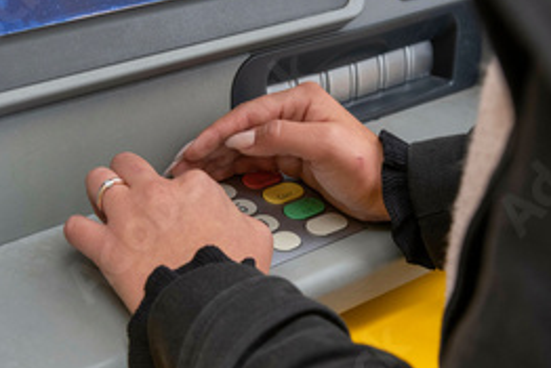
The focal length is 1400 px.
### Along the viewing direction, how far away is the cash dispenser slot? In inches, please. A rough figure will do. Don't use digits.
Fifty inches.

